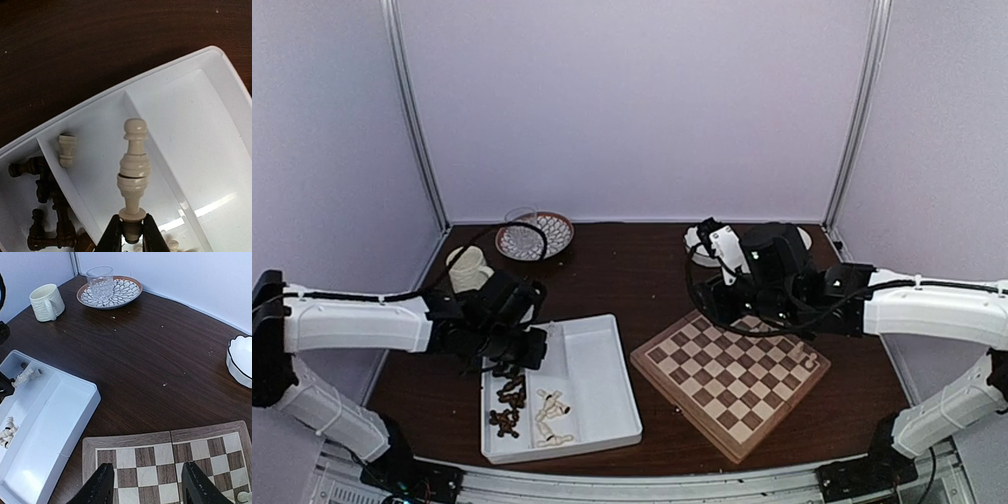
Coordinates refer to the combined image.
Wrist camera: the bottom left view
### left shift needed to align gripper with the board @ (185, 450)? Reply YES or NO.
NO

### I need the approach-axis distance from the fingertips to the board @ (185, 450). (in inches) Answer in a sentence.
Looking down the gripper's axis, the fingertips are behind the board @ (185, 450) by 5.0 inches.

